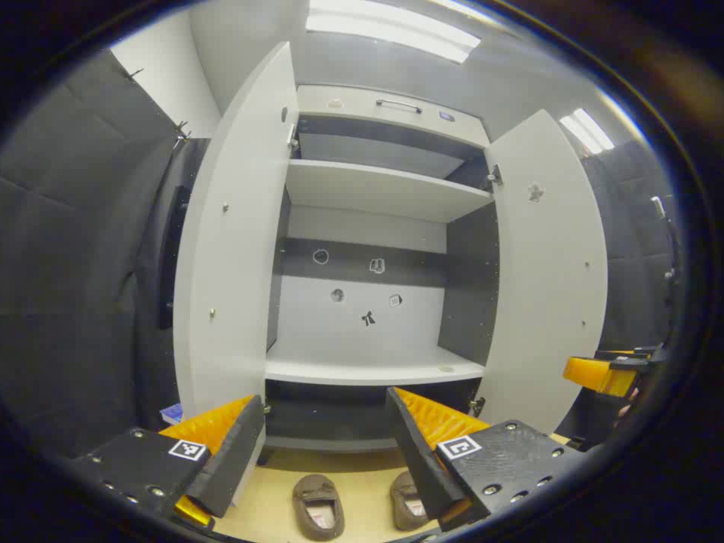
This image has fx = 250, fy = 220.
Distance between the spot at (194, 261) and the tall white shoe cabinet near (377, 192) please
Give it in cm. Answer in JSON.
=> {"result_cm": 49.9}
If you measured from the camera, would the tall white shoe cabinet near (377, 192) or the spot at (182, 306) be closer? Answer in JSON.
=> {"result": "spot at (182, 306)"}
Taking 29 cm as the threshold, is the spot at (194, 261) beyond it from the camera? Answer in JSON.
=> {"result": false}
